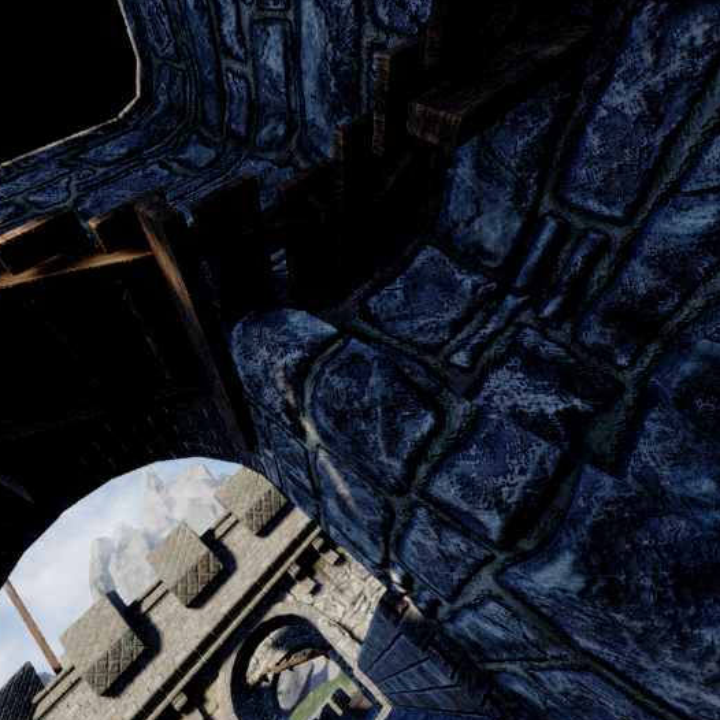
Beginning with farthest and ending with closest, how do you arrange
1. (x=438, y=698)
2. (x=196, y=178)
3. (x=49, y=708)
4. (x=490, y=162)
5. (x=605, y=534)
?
(x=49, y=708) > (x=438, y=698) > (x=196, y=178) > (x=490, y=162) > (x=605, y=534)

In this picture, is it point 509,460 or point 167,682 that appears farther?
point 167,682

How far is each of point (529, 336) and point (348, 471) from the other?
1.28m

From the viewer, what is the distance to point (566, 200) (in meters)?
2.42

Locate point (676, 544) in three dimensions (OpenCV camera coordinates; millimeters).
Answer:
(1126, 662, 1645)

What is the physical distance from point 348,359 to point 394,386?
10.5 inches

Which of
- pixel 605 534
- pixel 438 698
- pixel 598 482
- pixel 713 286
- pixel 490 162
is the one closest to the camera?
pixel 605 534

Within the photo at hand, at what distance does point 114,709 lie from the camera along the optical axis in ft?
33.0

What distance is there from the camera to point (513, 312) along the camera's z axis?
2.65m

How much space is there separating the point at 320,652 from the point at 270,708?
9.23 ft

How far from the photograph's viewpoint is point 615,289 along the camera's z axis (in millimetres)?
2482

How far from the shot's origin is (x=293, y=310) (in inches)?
92.1

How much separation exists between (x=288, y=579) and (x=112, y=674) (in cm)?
475

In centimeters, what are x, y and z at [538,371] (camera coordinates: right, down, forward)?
(94, 7, 242)

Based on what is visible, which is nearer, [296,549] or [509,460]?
[509,460]

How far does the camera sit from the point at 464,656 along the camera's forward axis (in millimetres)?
3197

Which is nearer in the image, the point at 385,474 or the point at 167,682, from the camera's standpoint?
the point at 385,474

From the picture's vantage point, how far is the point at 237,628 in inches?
449

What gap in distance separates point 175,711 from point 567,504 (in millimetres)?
13177

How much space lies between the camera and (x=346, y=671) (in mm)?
17564

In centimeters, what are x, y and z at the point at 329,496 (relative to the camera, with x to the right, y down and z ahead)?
(-22, 94, 298)

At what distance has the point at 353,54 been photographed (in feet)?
8.75

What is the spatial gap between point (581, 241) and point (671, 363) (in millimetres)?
784
